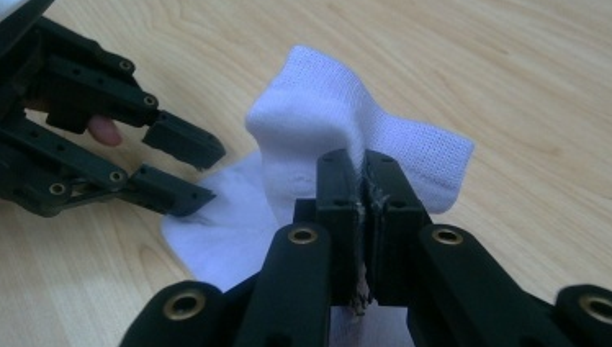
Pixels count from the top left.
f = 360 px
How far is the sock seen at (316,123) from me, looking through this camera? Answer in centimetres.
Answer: approx. 9 centimetres
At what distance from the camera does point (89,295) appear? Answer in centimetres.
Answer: approx. 18 centimetres
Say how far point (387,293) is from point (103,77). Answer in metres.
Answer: approx. 0.17 metres
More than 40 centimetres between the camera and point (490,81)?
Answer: no
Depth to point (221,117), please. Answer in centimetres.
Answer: approx. 24 centimetres
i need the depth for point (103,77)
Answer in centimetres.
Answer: approx. 18 centimetres
